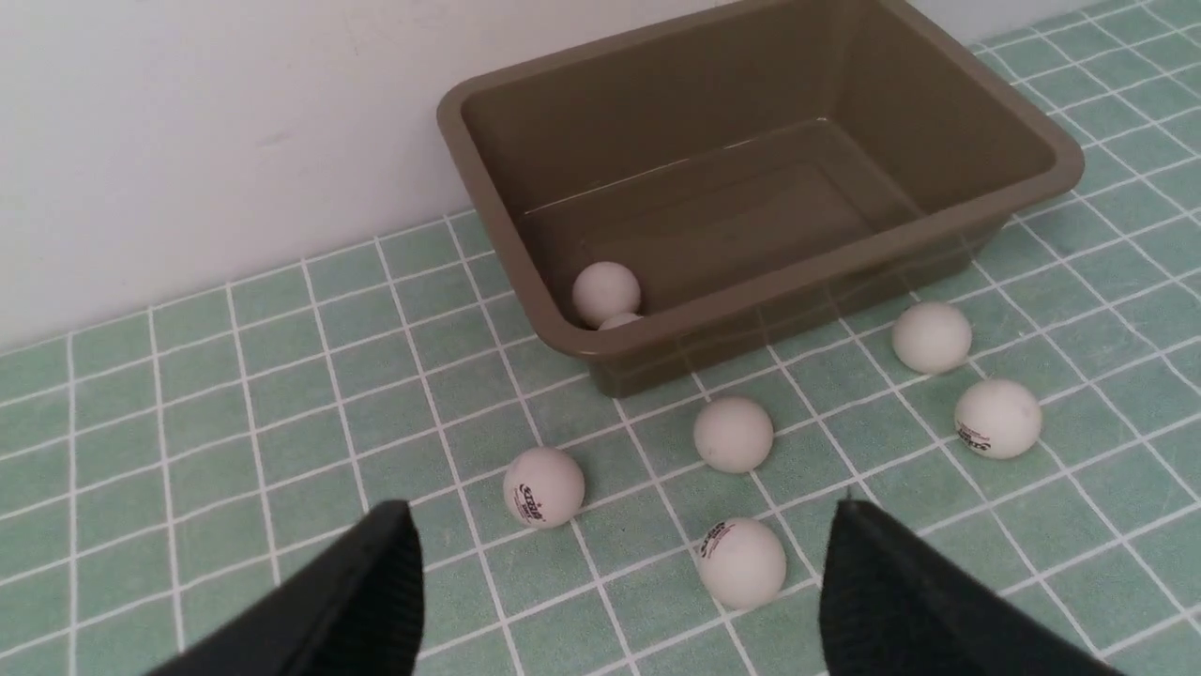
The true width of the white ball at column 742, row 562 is 0.039 m.
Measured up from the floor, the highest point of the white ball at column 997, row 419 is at 0.038 m.
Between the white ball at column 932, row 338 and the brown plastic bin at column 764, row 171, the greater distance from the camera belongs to the brown plastic bin.
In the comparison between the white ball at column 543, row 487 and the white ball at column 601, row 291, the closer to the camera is the white ball at column 543, row 487.
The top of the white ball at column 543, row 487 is 0.038 m above the floor.
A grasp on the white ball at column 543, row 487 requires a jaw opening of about 0.039 m.
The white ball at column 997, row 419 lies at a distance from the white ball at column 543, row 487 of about 0.222 m.
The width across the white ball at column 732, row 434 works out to 0.039 m.
